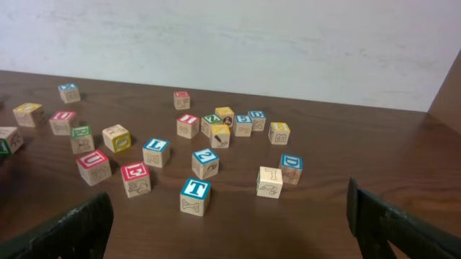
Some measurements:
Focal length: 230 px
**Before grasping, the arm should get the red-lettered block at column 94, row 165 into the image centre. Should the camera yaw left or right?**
Left.

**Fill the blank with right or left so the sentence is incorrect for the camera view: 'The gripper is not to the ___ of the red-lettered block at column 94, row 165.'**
Right.

